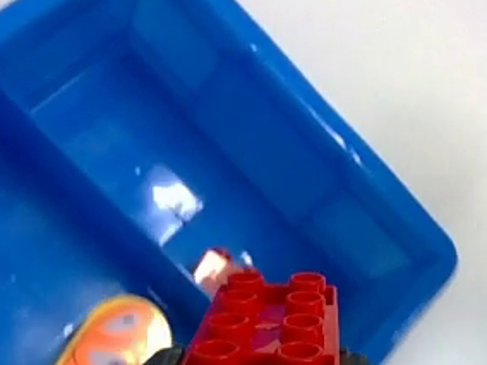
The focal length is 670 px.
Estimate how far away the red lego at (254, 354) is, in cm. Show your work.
True size ≈ 3.1 cm
Endpoints: (186, 353), (339, 356)
Apparent size = √((339 − 186)² + (356 − 353)²) = 153 px
Distance from the camera = focal length × true size ÷ apparent size = 670 × 3.1 ÷ 153 = 13.6 cm
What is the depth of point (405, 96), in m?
0.405
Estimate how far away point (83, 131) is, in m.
0.328
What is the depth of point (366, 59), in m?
0.400
